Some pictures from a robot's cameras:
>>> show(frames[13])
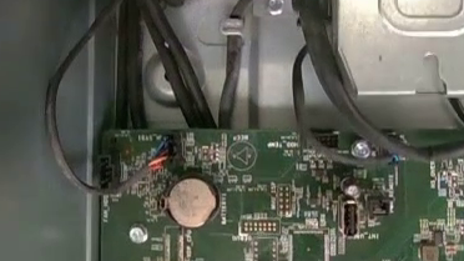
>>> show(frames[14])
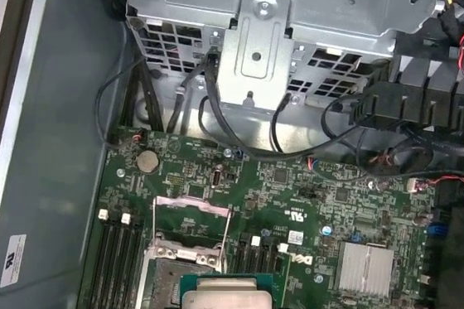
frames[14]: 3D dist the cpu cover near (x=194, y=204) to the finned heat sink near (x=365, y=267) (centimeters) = 16
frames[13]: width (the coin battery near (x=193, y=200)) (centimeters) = 2
